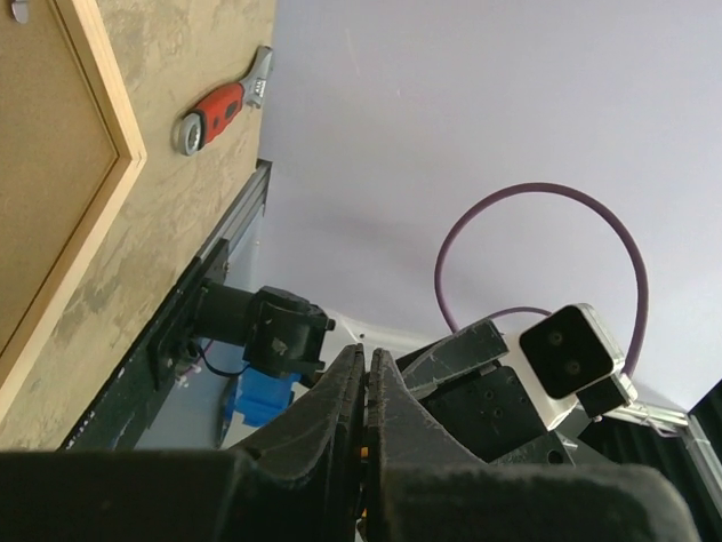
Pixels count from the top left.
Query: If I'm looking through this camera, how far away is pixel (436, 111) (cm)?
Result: 70 cm
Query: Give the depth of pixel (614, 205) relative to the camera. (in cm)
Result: 74 cm
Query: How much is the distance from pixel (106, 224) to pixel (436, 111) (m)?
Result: 0.53 m
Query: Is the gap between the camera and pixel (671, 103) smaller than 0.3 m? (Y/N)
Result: N
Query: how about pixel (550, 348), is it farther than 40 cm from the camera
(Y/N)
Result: N
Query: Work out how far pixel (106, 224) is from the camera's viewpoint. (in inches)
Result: 11 in
